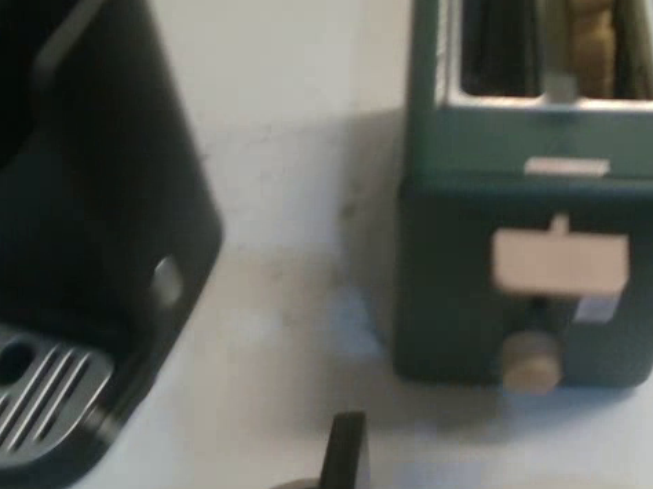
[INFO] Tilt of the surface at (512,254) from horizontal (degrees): 3
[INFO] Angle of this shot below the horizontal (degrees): 51
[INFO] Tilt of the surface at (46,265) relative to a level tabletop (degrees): 89
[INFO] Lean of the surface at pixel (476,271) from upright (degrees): 2
